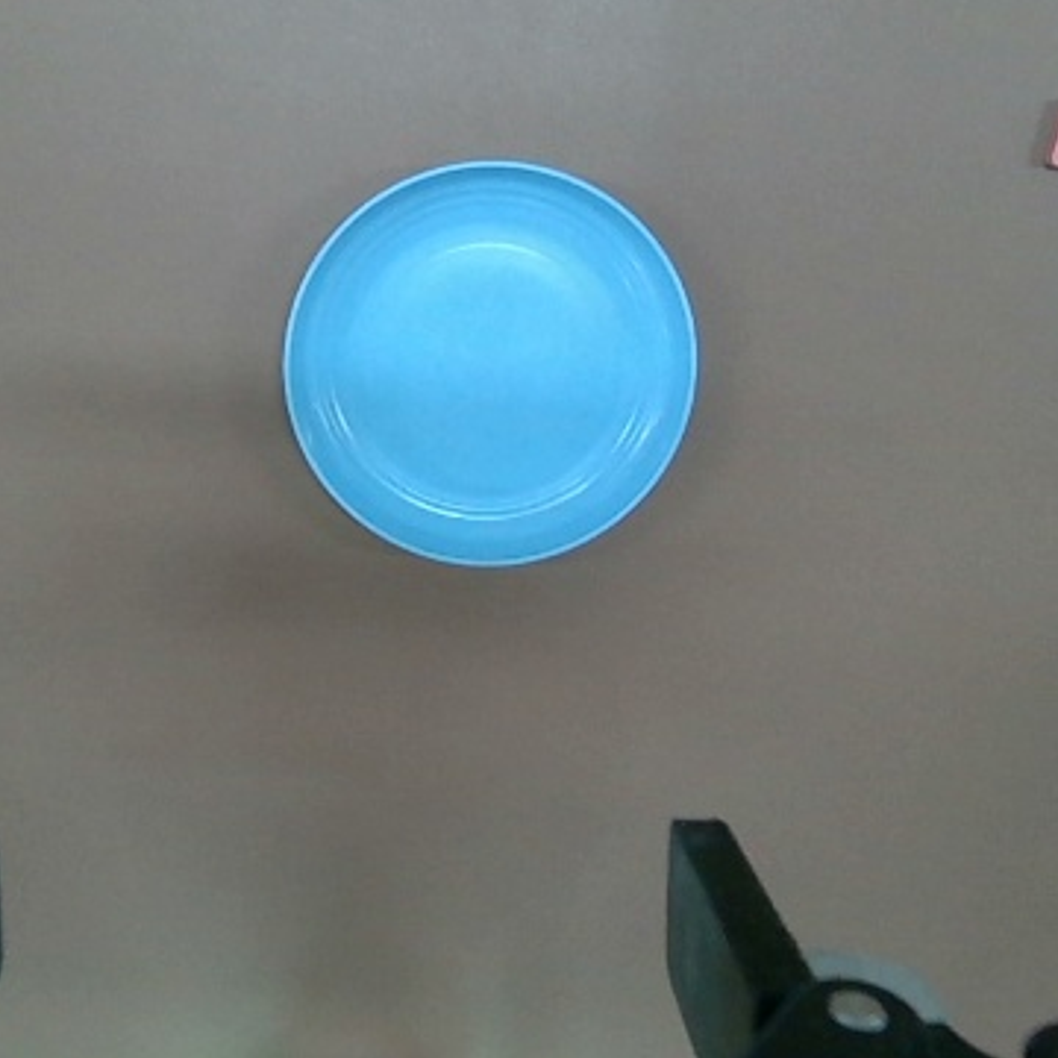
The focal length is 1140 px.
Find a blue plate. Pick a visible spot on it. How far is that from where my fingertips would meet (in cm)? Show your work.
Where the fingertips would meet: at (337, 846), depth: about 16.4 cm
Blue plate: at (489, 357), depth: about 56.2 cm
Ahead = object depth - fingertip depth = 56.2 - 16.4 = 39.8 cm
Right of the fingertips: about 5.0 cm
Down from the fingertips: about -9.1 cm
Straight-line distance = sqrt(ahead^2 + right^2 + down^2) = sqrt(39.8^2 + 5.0^2 + (-9.1)^2) = 41.1 cm
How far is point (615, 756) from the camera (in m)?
0.618
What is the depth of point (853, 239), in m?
0.557
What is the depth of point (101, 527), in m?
0.587
